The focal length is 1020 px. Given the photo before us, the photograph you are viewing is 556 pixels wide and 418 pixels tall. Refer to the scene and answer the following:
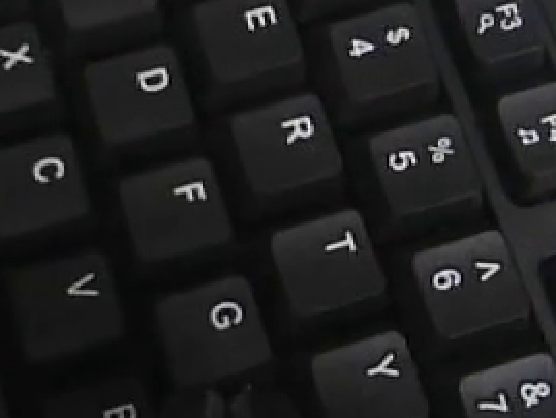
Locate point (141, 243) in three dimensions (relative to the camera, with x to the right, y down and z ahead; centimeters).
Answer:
(-2.0, 0.5, 14.6)

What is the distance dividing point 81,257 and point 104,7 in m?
0.039

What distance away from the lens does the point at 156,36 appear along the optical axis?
0.157 meters

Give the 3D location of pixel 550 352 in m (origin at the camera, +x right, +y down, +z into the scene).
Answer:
(0.039, 0.021, 0.149)

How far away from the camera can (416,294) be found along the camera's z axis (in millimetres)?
148

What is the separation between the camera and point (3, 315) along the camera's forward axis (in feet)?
0.471

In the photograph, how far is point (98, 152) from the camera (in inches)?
5.91

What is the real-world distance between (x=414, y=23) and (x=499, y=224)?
0.109 feet

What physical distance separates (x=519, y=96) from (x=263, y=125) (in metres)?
0.039

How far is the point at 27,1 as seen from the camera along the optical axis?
0.156 meters

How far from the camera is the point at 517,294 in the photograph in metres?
0.149

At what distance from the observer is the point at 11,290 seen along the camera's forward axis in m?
0.143

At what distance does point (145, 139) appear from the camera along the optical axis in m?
0.151

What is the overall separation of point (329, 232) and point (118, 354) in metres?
0.035

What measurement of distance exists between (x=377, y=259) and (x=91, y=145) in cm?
4.5

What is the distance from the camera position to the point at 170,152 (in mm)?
152

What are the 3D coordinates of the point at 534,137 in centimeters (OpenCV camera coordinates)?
(3.8, -1.1, 15.5)
